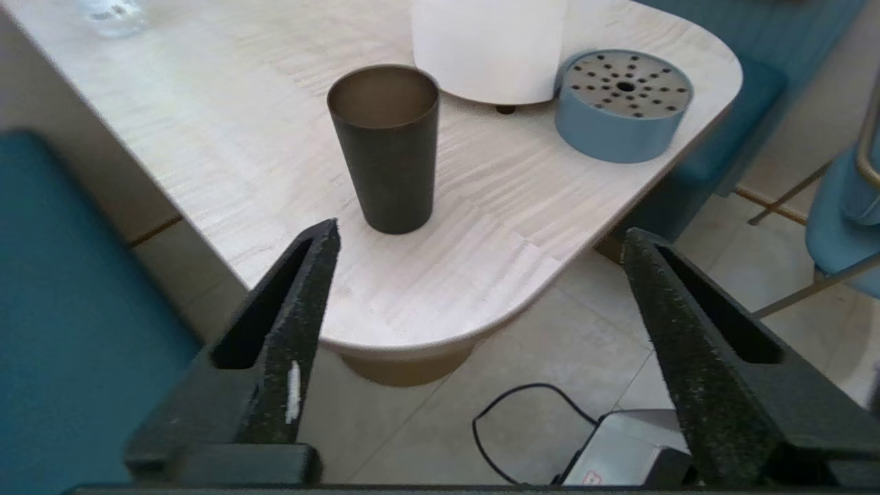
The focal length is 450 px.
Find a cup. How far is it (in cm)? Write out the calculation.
Location: (383, 98)
Opposite edges: (378, 230), (384, 64)
Span in pixels = sqrt((384 - 378)^2 + (230 - 64)^2) = 166 px
Physical span: about 14.0 cm
Depth = focal length * physical span / span in pixels = 450 * 14.0 / 166 = 38.0 cm
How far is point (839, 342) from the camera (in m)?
1.109
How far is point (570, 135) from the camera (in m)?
0.473
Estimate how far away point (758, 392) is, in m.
0.078
